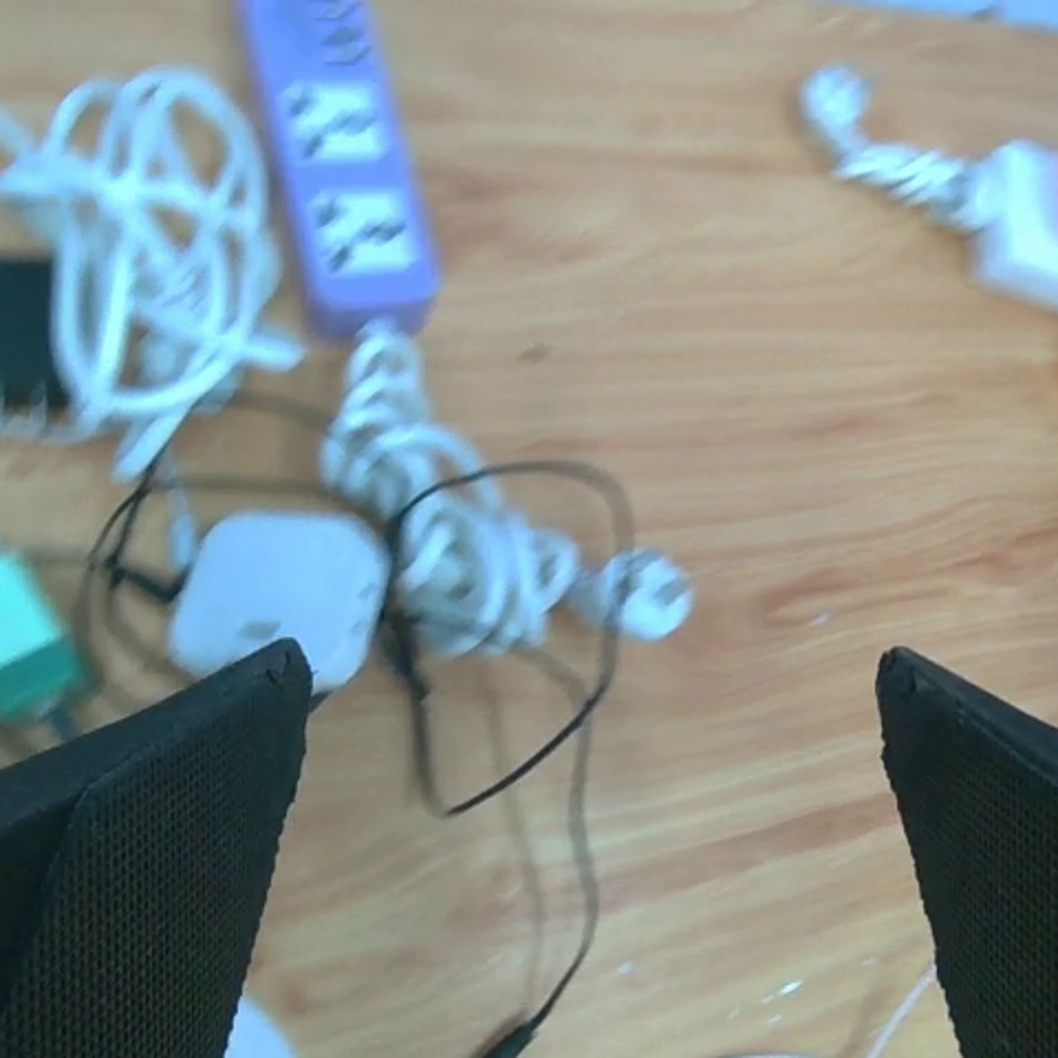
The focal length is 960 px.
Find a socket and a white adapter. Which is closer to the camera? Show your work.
Socket: pixel (325, 93), depth ≈ 37.7 cm
White adapter: pixel (285, 583), depth ≈ 31.6 cm
Compare the depths: 31.6 < 37.7
Closer: white adapter
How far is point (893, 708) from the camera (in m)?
0.136
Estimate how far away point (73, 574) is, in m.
0.324
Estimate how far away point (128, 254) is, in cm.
30.4
